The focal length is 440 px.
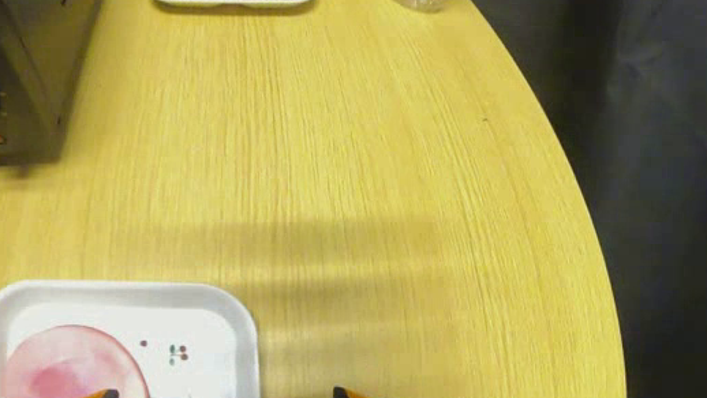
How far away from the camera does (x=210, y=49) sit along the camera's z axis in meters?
0.33

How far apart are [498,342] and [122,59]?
358 mm

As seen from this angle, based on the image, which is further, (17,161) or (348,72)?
(348,72)

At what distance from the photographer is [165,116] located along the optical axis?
278mm

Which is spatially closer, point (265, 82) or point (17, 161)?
point (17, 161)

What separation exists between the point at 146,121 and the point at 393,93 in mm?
181

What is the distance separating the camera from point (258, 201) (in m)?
0.25

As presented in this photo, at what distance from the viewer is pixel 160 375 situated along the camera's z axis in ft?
0.61

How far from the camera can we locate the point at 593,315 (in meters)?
0.24

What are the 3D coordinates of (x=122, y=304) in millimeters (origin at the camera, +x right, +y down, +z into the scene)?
(-119, 64, 201)

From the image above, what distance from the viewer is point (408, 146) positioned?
0.29 m

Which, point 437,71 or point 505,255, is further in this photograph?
point 437,71

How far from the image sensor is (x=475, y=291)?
0.24 metres

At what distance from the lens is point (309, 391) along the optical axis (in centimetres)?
19.5

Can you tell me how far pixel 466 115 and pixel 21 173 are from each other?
32.5cm

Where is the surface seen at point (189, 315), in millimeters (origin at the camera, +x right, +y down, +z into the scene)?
(-82, 69, 205)

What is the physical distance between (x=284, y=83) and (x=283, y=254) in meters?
0.15

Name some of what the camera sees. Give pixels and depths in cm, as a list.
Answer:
- table [389, 171]: 28.0 cm
